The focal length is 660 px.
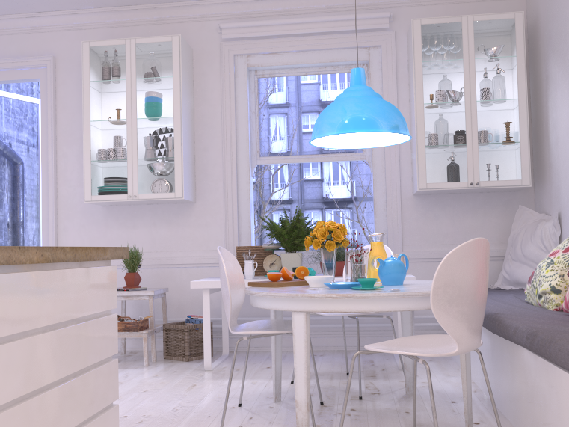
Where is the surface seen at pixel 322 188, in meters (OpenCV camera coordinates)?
(0.50, -0.34, 8.82)

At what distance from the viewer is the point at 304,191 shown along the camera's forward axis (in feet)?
29.0

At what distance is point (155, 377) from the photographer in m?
4.34

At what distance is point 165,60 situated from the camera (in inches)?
207

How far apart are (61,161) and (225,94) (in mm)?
1541

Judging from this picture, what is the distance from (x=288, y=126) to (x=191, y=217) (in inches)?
45.0

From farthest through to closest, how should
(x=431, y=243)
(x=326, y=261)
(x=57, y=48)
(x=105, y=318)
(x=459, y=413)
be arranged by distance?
(x=57, y=48), (x=431, y=243), (x=326, y=261), (x=459, y=413), (x=105, y=318)

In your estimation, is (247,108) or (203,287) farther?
(247,108)

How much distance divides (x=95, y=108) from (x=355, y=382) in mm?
2978

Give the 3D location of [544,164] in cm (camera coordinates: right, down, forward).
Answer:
(194, -36, 500)

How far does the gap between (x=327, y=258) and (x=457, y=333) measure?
1.26m

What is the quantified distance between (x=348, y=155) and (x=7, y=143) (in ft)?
11.1

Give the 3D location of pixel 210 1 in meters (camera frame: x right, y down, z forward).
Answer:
(-0.62, -1.78, 5.58)

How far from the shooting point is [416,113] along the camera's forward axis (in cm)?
503

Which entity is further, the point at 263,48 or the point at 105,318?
the point at 263,48

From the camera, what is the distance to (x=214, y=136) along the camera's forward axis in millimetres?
5584

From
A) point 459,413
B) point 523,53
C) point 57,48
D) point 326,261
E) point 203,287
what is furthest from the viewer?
point 57,48

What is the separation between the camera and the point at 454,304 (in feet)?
7.59

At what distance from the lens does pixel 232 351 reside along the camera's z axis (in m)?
5.40

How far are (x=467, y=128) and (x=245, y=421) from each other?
2891mm

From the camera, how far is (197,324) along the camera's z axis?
5.02m

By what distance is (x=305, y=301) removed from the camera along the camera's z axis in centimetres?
283
